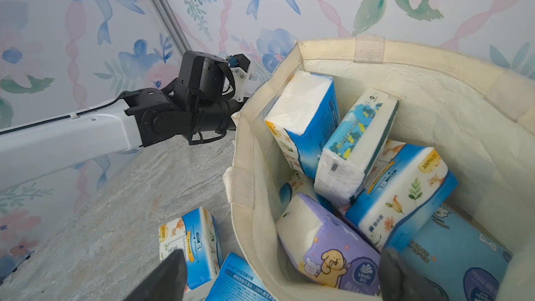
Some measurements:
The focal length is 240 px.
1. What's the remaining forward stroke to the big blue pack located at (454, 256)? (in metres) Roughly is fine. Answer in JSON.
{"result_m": 0.14}
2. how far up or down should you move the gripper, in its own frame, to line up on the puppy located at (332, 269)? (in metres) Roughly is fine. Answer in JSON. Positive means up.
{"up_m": -0.13}
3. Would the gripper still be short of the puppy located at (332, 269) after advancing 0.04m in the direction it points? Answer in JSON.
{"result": true}
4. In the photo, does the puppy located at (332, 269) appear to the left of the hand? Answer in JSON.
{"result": false}
